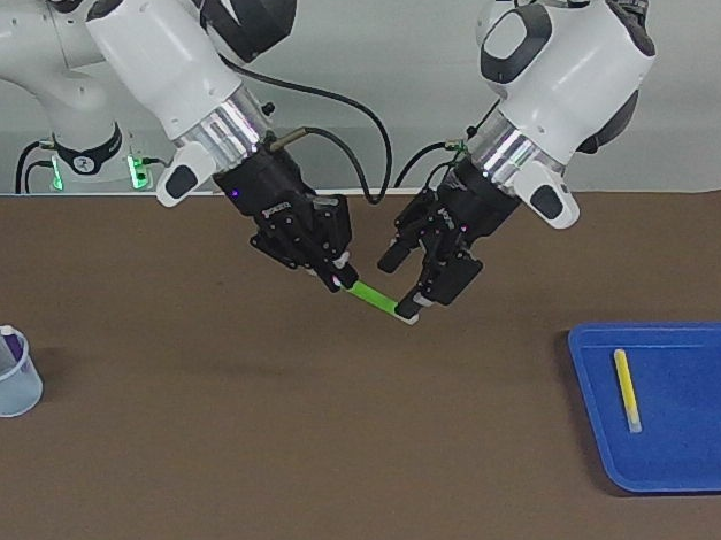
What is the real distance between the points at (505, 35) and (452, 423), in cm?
51.3
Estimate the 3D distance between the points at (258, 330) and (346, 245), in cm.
38.3
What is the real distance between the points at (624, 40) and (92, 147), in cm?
94.1
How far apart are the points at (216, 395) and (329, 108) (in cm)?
109.4
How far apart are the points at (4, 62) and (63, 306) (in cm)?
38.8
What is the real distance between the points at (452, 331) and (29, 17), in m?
0.802
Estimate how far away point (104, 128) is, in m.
1.258
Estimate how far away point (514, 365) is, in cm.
104.4
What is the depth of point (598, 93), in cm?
62.4
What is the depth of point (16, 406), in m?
0.976
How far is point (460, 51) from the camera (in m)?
0.744
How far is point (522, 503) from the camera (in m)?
0.921
